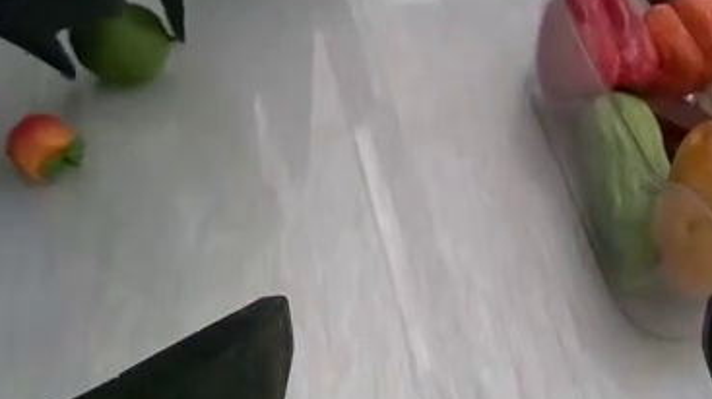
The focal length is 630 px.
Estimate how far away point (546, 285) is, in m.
0.361
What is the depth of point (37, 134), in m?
0.323
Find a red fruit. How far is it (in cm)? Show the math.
Pixel: (41, 144)
Opposite edges: (20, 171), (67, 124)
Size in pixels = sqrt((67 - 20)**2 + (171 - 124)**2) = 66 px
Physical size ~ 3.3 cm
Distance = focal length * physical size / size in pixels = 630 * 3.3 / 66 = 31.5 cm
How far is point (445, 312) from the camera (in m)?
0.339
